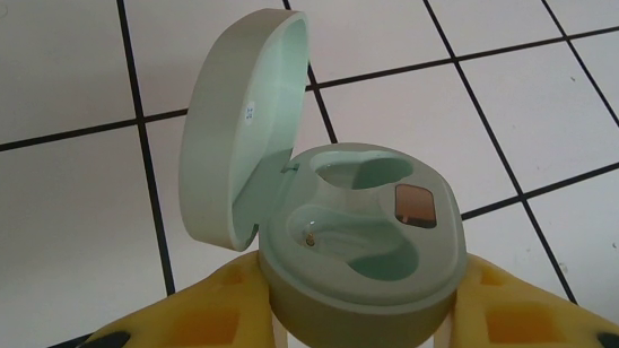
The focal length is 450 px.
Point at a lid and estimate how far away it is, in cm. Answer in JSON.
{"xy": [244, 111], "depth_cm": 7.7}
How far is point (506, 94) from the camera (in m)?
0.300
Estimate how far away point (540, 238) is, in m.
0.258
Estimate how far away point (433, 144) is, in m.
0.271
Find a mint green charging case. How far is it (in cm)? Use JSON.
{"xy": [357, 222], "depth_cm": 8.8}
